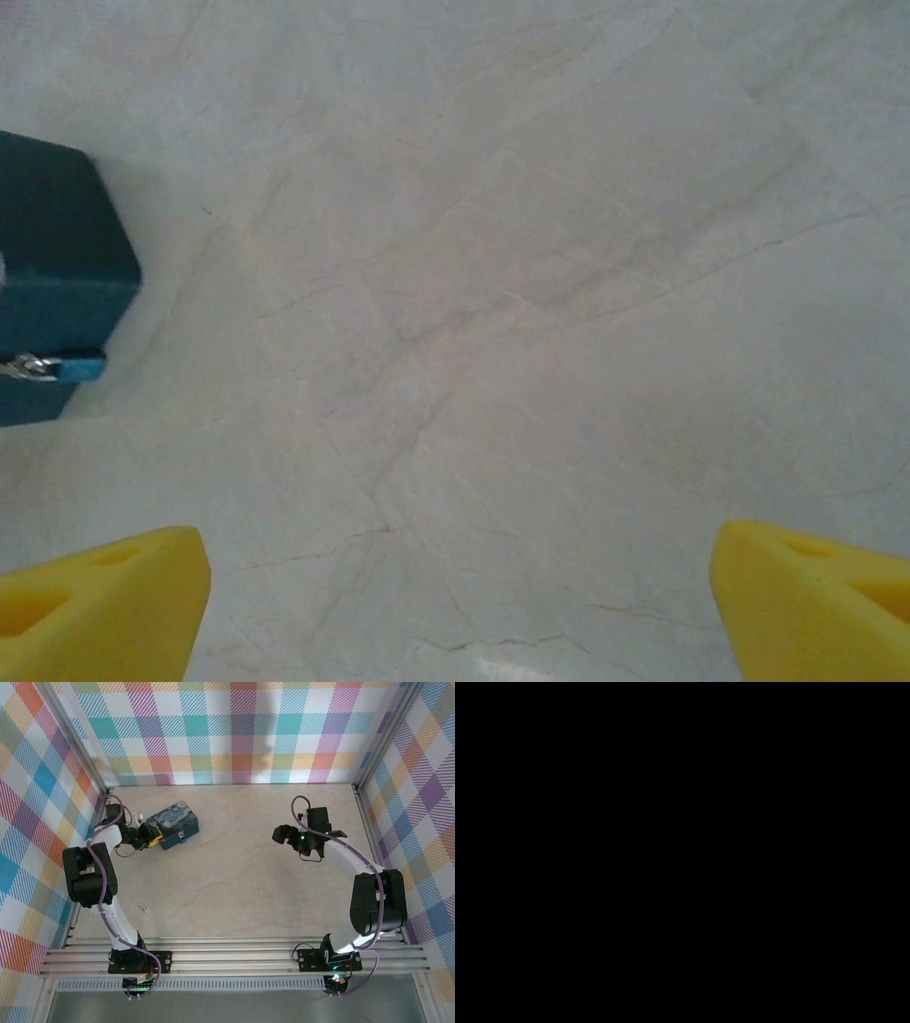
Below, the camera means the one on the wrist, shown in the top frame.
### Say the depth of the padlock at (x=28, y=367). In centimeters, please. Roughly is fine.
35

